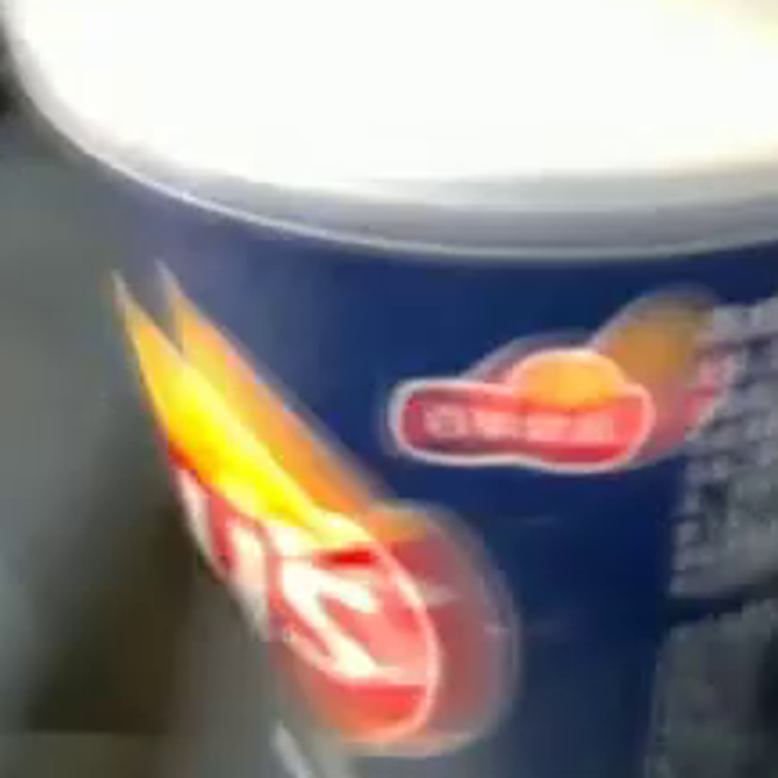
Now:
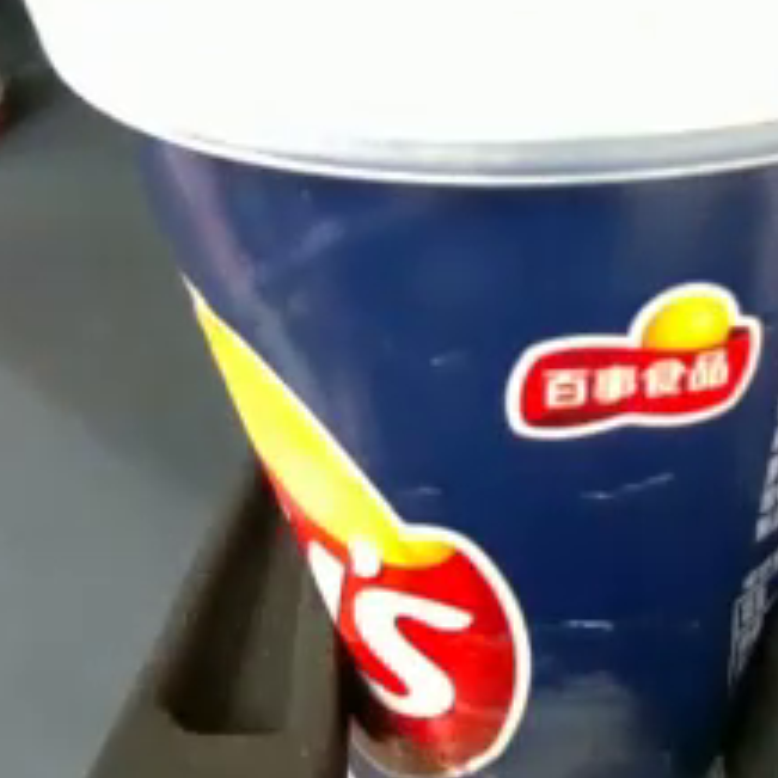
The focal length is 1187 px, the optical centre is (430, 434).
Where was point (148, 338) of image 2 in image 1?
[53, 402]
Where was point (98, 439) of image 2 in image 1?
out of view
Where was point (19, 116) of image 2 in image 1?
out of view
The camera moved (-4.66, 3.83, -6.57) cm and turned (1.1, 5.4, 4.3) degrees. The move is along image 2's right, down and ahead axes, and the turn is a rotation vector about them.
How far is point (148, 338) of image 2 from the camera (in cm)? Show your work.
In image 1: (53, 402)
Lens distortion: small
With the camera's turn undone = (53, 402) rotated by (-1.1, -5.4, -4.3) degrees = (-75, 458)
Shift in x = -75 - 148 = -223 px
Pixels from centre = -75 - 430 = -505 px
Depth = (focal length * move right - pixels from centre * move ahead) / shift = (1187 * (-4.66) - (-505) * (-6.57)) / (-223) = (-5531.42 - 3317.85) / (-223) = -8849.27 / (-223) = 39.7 cm
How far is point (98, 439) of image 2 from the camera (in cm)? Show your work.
In image 1: out of view, so can't triangulate
Estimated depth ≈ 36.2 cm
